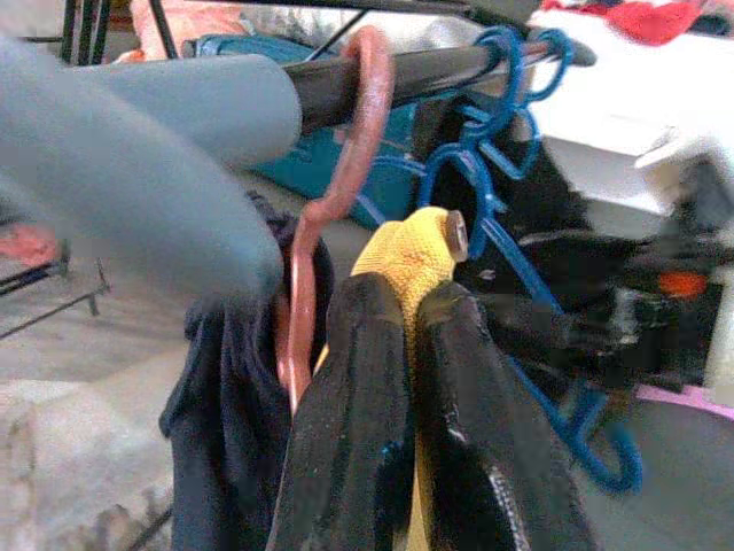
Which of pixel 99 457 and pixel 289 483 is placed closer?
pixel 289 483

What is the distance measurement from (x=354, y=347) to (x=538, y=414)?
0.089 feet

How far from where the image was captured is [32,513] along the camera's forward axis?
0.772m

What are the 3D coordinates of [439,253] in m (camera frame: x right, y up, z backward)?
(0.014, 0.005, -0.097)

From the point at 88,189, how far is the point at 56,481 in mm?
944

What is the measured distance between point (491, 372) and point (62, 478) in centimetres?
100.7

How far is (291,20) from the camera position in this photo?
1.022 meters

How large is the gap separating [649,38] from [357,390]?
0.926 meters

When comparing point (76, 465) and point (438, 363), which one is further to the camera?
point (76, 465)

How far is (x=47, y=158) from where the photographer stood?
0.319 feet

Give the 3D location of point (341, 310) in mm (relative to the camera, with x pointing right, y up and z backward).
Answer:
(-5, -6, -82)

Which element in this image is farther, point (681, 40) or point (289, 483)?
point (681, 40)

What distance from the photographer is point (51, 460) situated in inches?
33.20

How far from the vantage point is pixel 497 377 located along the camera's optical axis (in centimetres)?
6.5

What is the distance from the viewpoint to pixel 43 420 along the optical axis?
89.9 cm

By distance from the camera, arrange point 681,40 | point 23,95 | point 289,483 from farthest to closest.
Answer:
point 681,40 → point 23,95 → point 289,483

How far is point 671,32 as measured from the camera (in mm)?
752

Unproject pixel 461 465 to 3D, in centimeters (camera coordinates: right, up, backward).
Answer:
(1.1, -2.4, -5.8)

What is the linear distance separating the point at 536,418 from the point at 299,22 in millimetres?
1123

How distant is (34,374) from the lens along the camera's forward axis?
97.4cm

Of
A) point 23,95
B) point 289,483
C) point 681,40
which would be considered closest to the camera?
point 289,483

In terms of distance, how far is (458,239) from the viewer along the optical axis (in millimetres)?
102
